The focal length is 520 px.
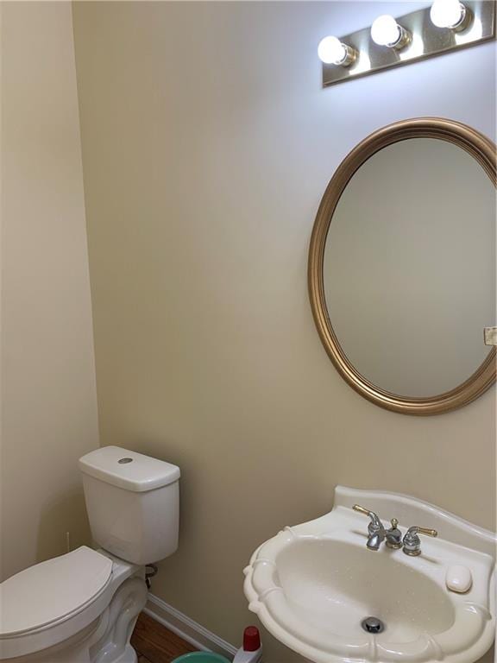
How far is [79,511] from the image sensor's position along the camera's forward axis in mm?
2311

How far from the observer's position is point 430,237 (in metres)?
1.30

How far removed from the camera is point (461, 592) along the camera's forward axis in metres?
1.12

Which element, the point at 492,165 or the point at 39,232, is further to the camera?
the point at 39,232

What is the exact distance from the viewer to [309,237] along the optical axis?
1514mm

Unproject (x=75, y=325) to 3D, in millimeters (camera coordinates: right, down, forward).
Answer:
(-749, -24, 2242)

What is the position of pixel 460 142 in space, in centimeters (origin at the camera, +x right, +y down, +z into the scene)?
(50, -45, 123)

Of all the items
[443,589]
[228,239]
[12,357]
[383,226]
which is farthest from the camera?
[12,357]

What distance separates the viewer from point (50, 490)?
2188 millimetres

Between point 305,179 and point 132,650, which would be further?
point 132,650

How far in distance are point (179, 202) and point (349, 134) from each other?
69 cm

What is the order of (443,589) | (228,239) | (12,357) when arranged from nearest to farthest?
(443,589) < (228,239) < (12,357)

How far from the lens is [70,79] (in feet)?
7.13

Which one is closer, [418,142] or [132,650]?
[418,142]

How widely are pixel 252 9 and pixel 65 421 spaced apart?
1.71 m

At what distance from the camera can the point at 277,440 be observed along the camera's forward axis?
1.66 metres

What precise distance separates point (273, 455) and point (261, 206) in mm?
793

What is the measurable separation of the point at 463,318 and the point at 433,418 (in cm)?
26

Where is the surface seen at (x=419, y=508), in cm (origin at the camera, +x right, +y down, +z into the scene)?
(44, 46, 135)

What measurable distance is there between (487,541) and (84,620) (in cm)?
121

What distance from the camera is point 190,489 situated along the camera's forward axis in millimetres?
1958

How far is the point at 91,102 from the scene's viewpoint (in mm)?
2146

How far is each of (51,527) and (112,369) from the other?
28.3 inches
